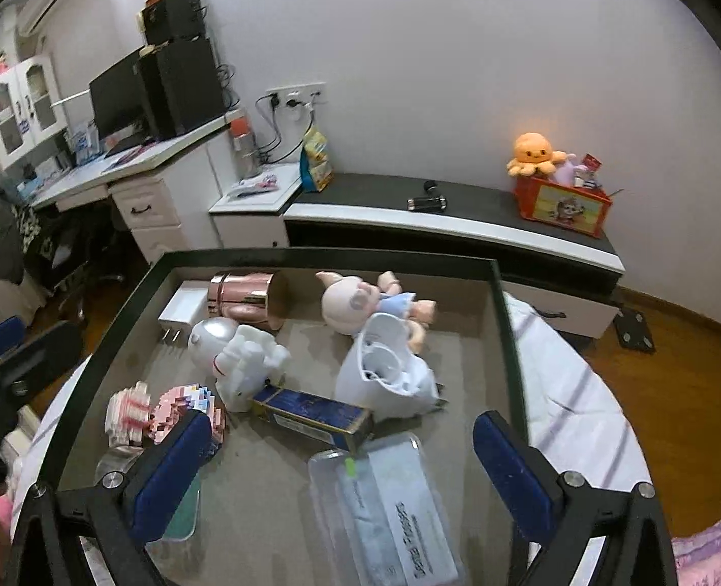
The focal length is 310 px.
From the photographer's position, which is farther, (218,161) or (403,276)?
(218,161)

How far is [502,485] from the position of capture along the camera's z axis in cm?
7.7

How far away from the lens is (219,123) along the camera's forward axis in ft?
3.27

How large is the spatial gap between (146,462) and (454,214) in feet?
3.33

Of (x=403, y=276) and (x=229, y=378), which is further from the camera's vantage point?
(x=403, y=276)

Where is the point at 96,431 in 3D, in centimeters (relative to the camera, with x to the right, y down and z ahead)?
(-19.6, 9.8, 15.3)

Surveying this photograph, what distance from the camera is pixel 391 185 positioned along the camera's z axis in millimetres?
1122

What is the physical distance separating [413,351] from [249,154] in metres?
1.23

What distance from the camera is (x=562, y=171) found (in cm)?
82.4

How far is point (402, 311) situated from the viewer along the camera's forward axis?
19.9cm

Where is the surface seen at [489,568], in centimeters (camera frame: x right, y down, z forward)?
(7.0, 13.6, 10.2)

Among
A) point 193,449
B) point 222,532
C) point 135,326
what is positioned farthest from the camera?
point 135,326

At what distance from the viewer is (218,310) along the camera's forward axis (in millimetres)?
220

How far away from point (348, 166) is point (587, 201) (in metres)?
0.92

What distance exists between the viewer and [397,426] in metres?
0.18

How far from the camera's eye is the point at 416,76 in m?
0.91

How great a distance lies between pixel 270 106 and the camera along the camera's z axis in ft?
3.54

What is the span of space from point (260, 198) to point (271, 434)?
3.302 feet

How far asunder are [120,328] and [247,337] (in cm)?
12.2

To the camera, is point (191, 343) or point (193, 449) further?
point (191, 343)

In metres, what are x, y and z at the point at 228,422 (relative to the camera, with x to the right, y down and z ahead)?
(-0.089, 0.086, 0.186)

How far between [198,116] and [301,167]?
1.495 ft

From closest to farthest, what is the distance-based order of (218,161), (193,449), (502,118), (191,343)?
(193,449) < (191,343) < (502,118) < (218,161)
